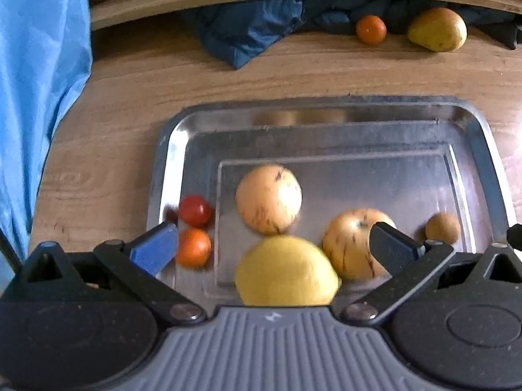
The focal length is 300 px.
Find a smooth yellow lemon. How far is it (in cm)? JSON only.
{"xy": [286, 271], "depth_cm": 16.0}
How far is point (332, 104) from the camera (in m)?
0.255
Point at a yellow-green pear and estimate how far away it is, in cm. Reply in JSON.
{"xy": [438, 28], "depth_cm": 26.7}
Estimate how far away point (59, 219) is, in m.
0.233
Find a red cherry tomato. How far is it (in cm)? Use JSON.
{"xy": [195, 210], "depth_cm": 21.5}
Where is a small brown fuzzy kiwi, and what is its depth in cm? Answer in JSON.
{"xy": [443, 227], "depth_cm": 19.2}
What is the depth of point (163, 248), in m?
0.120
